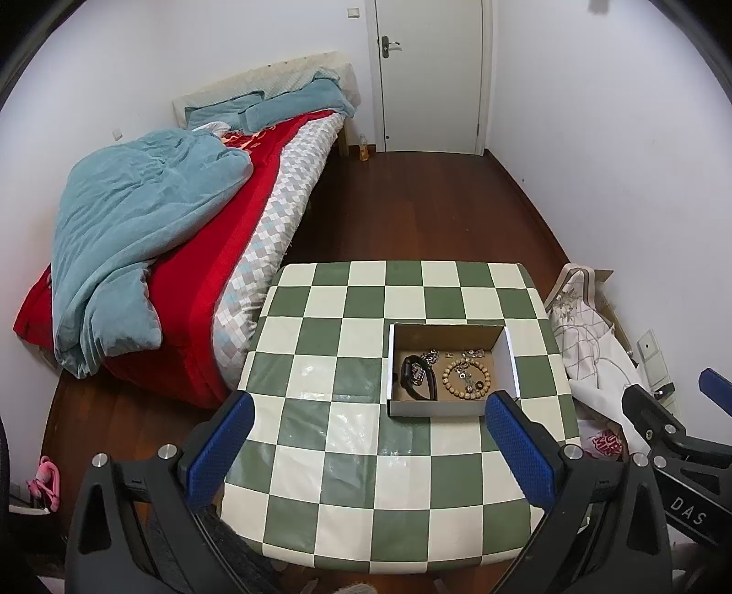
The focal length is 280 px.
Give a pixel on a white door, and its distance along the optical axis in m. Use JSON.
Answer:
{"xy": [429, 72], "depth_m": 1.517}

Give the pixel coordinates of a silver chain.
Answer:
(429, 355)

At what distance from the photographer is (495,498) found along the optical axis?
29.8cm

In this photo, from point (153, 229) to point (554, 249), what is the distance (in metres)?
1.66

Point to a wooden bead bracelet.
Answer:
[465,379]

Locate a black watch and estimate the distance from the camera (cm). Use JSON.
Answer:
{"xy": [415, 377], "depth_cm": 42.8}

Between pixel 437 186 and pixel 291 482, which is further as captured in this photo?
pixel 437 186

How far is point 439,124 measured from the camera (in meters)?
1.88

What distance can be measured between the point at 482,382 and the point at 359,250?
101.2cm

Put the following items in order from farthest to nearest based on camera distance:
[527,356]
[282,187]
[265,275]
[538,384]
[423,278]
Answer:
[282,187] → [265,275] → [423,278] → [527,356] → [538,384]

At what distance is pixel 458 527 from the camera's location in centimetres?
27.9

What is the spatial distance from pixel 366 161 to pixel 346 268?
1.78 metres

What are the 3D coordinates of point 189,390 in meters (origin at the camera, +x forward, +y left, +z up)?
(0.587, 0.455, -0.207)

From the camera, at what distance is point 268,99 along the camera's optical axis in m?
1.54

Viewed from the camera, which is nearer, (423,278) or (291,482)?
(291,482)

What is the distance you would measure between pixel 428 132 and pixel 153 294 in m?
2.26

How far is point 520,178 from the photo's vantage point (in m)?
1.50

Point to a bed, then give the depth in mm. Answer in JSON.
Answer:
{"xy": [183, 238], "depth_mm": 610}

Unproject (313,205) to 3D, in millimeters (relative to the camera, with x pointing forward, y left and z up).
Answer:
(1608, 336, 635)

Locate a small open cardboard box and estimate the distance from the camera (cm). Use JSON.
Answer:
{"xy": [451, 333], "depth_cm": 41.7}

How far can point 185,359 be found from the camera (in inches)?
20.34

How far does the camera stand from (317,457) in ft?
1.18

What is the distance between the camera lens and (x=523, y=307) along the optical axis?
0.50 metres
